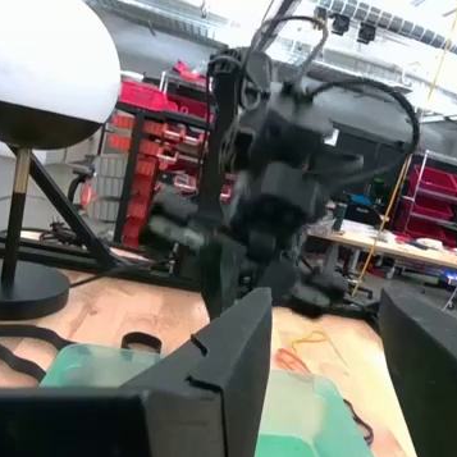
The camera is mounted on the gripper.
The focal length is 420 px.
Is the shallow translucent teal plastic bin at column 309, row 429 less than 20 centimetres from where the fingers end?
no
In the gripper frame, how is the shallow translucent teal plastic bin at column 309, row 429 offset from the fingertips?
1.5 centimetres to the right, 28.0 centimetres down, 23.1 centimetres forward
